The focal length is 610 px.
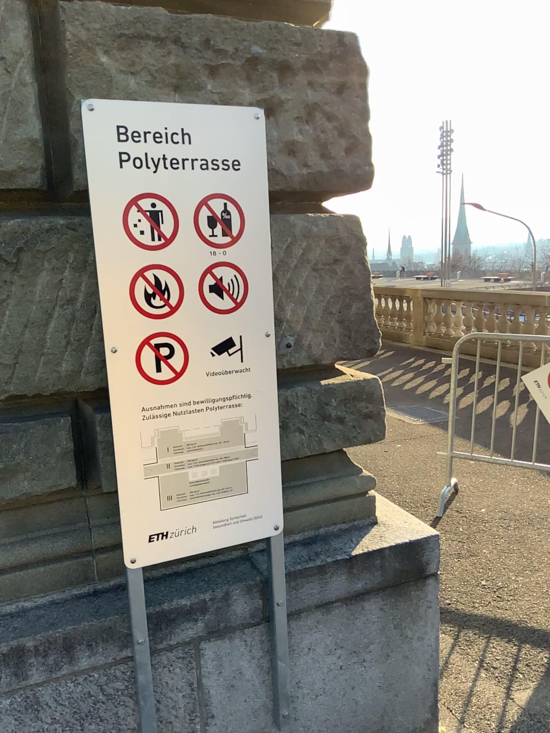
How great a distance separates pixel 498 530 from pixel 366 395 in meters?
2.04

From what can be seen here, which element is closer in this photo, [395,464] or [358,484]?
[358,484]

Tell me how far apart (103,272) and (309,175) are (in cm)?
75

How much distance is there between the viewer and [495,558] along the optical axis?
10.3 ft

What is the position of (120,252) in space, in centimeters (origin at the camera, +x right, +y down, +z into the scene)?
(-35, -24, 138)

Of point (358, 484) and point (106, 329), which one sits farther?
point (358, 484)

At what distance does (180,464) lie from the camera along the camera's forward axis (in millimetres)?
1502

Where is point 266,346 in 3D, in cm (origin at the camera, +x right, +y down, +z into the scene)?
(-2, -3, 154)

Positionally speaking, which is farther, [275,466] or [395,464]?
[395,464]

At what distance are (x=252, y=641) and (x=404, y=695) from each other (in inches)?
23.9

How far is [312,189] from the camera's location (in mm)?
1837

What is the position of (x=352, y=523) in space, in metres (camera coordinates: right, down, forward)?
(0.25, 0.53, 1.93)

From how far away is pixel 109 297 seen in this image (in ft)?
4.54

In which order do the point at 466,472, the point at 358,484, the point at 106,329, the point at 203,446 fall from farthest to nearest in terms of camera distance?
the point at 466,472 → the point at 358,484 → the point at 203,446 → the point at 106,329

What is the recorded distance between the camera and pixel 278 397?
69.2 inches

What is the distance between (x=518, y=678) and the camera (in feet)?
7.44

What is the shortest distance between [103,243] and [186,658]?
1152mm

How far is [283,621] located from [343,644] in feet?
0.77

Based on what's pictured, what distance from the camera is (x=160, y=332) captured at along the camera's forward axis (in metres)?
1.42

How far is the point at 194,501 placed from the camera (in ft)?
5.09

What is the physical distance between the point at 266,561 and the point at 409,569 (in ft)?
1.62

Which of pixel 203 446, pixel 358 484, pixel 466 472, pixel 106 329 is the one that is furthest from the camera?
pixel 466 472

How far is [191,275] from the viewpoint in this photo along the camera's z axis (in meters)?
1.44
